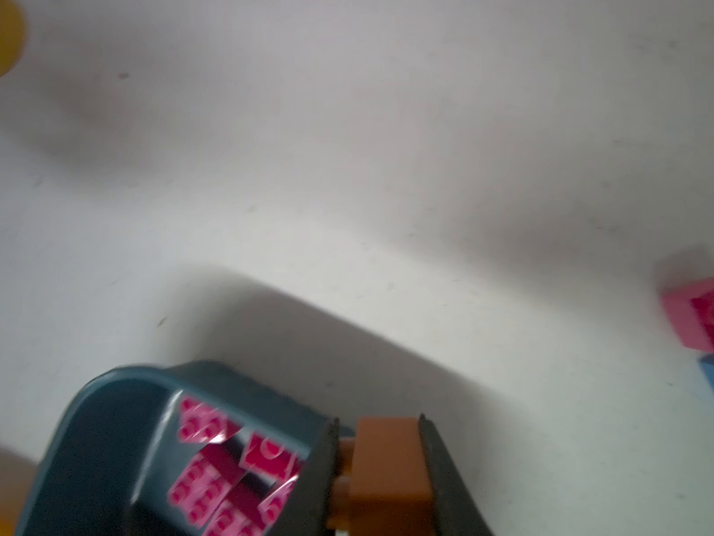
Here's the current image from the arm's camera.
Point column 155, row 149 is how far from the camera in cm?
25.1 centimeters
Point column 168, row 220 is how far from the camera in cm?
24.6 centimeters
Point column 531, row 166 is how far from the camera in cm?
19.9 centimeters
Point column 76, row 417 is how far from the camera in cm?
17.7 centimeters
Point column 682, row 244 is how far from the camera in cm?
17.9 centimeters
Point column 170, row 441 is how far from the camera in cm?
23.2 centimeters
